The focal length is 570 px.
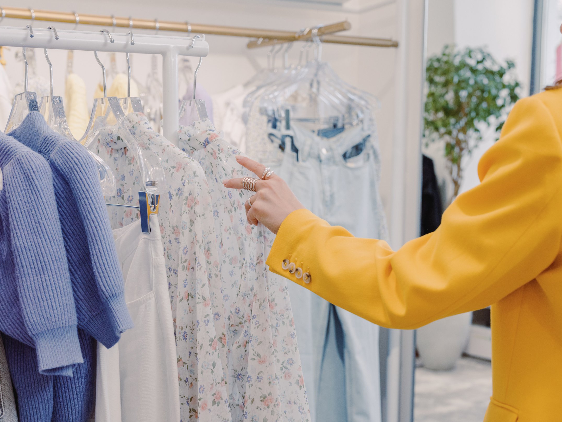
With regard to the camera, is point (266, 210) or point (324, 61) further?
point (324, 61)

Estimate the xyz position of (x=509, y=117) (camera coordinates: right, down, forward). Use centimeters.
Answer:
(29, -12, 71)

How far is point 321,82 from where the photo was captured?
5.91 ft

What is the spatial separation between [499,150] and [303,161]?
39.1 inches

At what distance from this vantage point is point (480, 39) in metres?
1.92

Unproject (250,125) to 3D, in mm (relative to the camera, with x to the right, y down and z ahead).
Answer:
(-90, -256, 1720)

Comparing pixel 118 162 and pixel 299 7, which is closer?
pixel 118 162

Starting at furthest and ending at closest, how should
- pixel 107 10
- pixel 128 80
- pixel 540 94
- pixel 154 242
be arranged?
pixel 107 10
pixel 128 80
pixel 154 242
pixel 540 94

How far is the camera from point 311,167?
1670 mm

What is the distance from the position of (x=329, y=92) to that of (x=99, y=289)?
3.96ft

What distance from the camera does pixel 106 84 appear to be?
1556 millimetres

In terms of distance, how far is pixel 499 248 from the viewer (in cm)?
67

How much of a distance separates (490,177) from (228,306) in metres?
0.52

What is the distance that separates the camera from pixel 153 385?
2.93 ft

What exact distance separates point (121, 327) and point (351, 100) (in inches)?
48.0

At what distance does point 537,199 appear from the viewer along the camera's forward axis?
0.66 metres

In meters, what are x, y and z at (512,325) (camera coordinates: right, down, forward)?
(0.32, 0.16, 0.79)

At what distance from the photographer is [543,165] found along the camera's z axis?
25.7 inches

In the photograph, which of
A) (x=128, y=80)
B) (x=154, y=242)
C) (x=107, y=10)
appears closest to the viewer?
(x=154, y=242)

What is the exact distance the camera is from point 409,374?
1916mm

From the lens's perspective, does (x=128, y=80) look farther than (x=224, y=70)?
No

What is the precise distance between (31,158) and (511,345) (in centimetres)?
70

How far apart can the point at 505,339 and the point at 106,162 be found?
2.40ft
